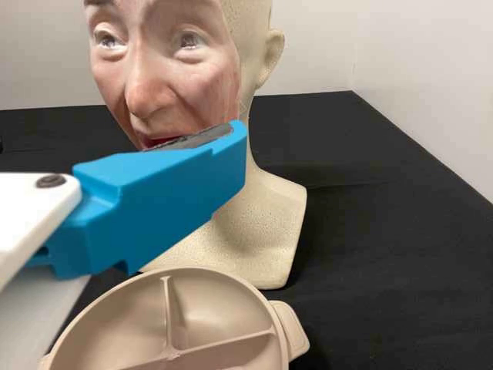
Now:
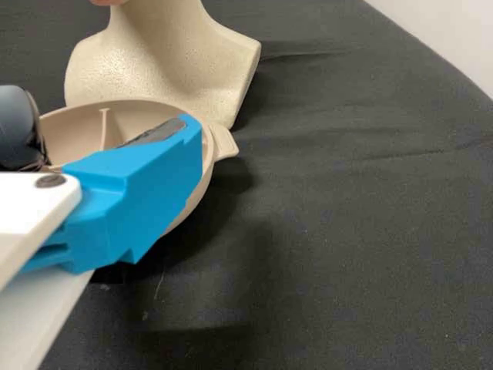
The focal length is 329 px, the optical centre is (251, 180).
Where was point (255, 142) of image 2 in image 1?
[313, 304]
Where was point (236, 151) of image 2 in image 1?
[308, 345]
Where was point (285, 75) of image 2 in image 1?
[327, 210]
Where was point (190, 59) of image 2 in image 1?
[245, 219]
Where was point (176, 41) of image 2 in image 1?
[232, 203]
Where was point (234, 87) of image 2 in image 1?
[288, 245]
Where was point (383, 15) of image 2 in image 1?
[408, 134]
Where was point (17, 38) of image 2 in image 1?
[65, 164]
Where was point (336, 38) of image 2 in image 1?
[368, 162]
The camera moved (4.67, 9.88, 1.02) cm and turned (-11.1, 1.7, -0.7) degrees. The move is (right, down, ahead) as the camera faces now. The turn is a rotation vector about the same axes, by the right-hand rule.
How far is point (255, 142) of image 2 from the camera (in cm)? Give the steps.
Same point in image 1: (313, 304)
Lens distortion: small
Without the rotation = (313, 304) rotated by (11.1, -1.7, 0.7) degrees = (299, 236)
Shift in y = 236 - 142 = 94 px
Pixels from centre = 236 - 180 = 56 px
Depth = (focal length * move down - pixels from centre * move ahead) / shift = (329 * 9.88 - 56 * 1.02) / 94 = (3250.52 - 57.12) / 94 = 3193.4 / 94 = 34.0 cm
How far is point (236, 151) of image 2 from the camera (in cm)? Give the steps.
Same point in image 1: (308, 345)
Lens distortion: small
Without the rotation = (308, 345) rotated by (11.1, -1.7, 0.7) degrees = (293, 271)
Shift in y = 271 - 151 = 120 px
Pixels from centre = 271 - 180 = 91 px
Depth = (focal length * move down - pixels from centre * move ahead) / shift = (329 * 9.88 - 91 * 1.02) / 120 = (3250.52 - 92.82) / 120 = 3157.7 / 120 = 26.3 cm
